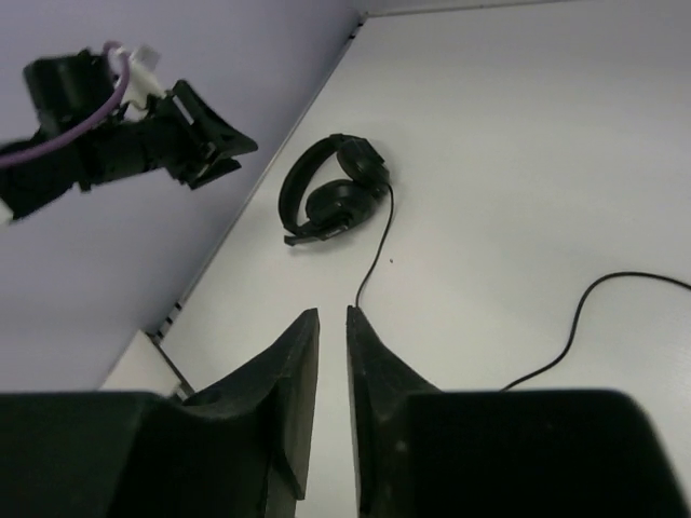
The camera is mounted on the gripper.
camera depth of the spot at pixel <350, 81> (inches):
28
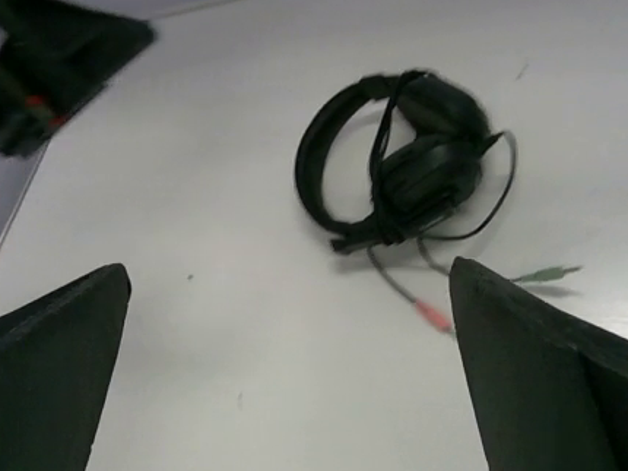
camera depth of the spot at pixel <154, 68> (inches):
30
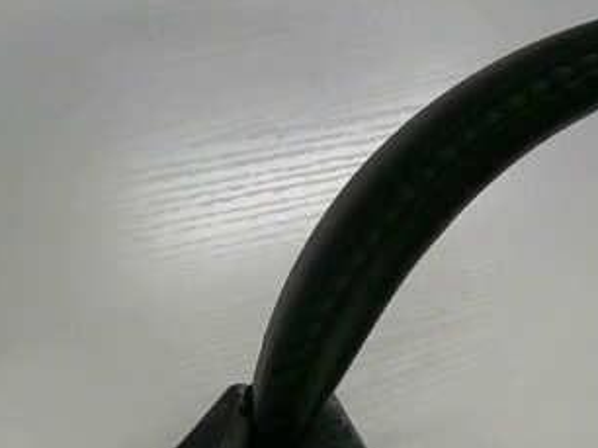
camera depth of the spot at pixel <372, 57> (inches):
15
